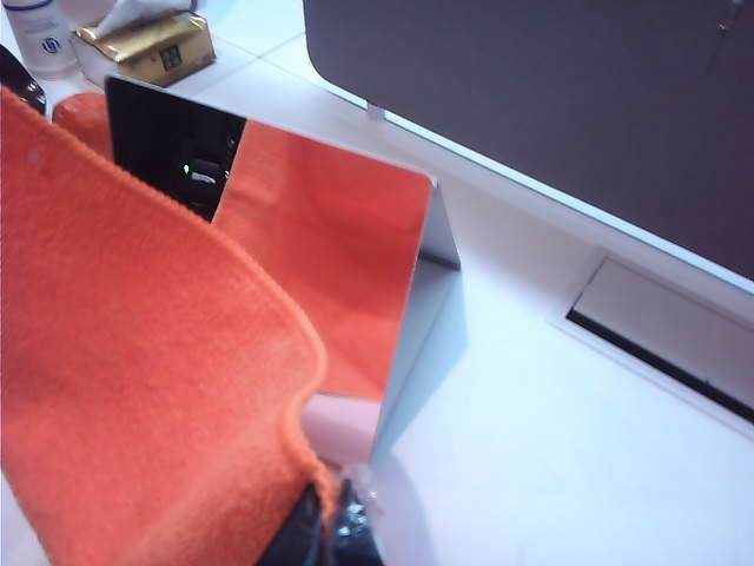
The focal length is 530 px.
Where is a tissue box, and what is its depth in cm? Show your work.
Pixel: (158, 52)
Edges: (80, 63), (211, 43)
Size in pixels = √((211 − 80)² + (63 − 43)²) = 133 px
Physical size ≈ 16.1 cm
Depth = focal length × physical size ÷ size in pixels = 530 × 16.1 ÷ 133 = 64.2 cm
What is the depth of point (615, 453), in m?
0.40
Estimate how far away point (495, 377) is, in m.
0.44
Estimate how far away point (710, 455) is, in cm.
40.2
